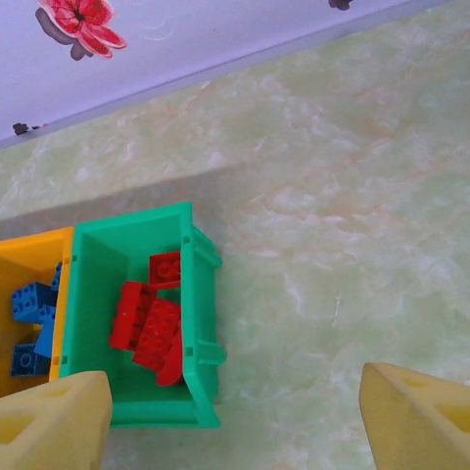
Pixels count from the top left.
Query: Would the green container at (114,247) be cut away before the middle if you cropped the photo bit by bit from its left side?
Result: yes
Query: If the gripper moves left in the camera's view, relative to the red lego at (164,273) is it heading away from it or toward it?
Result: toward it
